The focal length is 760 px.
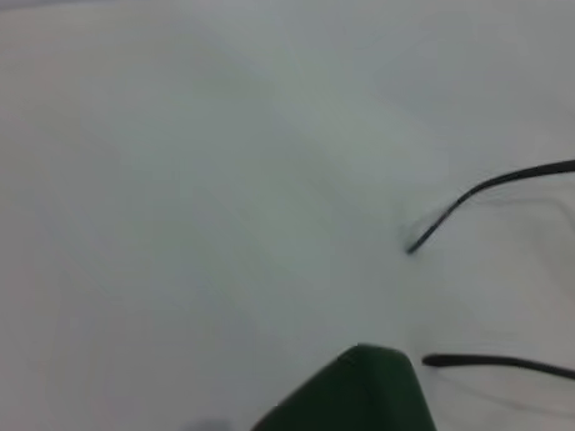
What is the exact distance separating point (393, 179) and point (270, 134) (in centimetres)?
7.0

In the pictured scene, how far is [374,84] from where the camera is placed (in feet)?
1.50

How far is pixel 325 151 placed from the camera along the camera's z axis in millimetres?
399

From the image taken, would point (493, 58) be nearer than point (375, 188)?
No

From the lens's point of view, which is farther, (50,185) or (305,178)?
(305,178)

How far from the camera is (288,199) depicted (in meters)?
0.36

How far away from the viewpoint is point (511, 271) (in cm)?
38.8

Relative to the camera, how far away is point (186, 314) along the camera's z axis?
0.977 feet

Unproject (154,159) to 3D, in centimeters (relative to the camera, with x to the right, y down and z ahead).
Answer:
(-6.1, -2.6, 34.9)

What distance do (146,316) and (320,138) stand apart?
0.16 m

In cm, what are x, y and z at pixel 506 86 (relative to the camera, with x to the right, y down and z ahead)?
(14.6, -8.6, 51.5)

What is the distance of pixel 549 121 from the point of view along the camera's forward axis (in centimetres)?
50.4

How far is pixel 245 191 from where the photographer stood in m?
0.36

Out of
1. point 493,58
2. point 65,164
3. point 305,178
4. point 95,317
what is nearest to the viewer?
point 95,317

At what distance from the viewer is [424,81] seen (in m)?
0.48

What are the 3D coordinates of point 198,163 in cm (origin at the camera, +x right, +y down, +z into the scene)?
(-4.2, -2.5, 35.8)

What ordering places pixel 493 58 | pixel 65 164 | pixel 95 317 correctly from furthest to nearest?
1. pixel 493 58
2. pixel 65 164
3. pixel 95 317

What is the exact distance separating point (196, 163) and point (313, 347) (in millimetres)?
107

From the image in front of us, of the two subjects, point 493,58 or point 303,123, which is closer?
point 303,123

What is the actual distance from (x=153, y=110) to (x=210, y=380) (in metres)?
0.15

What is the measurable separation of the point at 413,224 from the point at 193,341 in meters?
0.14

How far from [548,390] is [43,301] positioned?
0.719ft

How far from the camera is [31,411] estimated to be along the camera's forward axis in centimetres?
24.9
